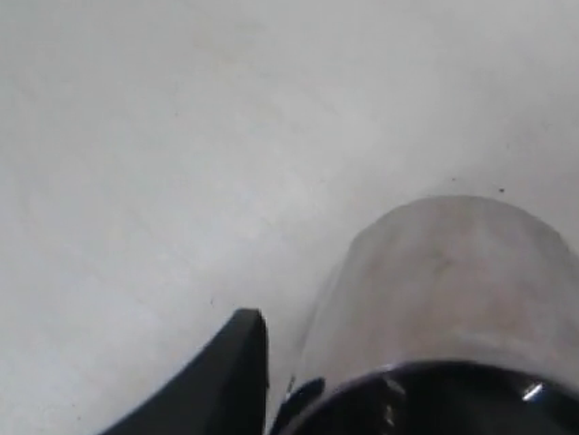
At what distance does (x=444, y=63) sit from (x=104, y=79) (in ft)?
0.322

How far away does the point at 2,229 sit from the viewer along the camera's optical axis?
0.616 ft

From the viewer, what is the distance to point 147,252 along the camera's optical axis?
0.188 meters

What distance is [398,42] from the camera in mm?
195

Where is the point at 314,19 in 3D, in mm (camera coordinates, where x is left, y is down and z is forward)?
(-7, -58, 195)

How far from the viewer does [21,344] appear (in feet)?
0.606

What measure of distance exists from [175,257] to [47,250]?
3.4 cm

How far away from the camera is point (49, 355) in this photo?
18.5 centimetres

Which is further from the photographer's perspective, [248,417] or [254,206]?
[254,206]

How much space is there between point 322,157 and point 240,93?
0.098ft

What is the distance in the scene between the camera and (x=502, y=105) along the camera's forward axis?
0.634 ft

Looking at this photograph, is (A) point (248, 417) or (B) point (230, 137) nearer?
(A) point (248, 417)

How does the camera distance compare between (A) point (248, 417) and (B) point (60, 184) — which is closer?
(A) point (248, 417)

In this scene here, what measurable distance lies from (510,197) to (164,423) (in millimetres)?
138

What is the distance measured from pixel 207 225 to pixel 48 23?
0.241 feet

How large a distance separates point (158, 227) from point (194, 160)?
21 millimetres

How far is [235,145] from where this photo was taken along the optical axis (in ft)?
0.627

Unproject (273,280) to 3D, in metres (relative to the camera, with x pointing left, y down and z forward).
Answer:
(0.004, 0.017, 0.187)

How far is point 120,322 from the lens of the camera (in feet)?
0.609

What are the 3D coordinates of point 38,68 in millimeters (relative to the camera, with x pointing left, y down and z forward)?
(71, -42, 193)

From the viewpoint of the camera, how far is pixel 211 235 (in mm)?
188
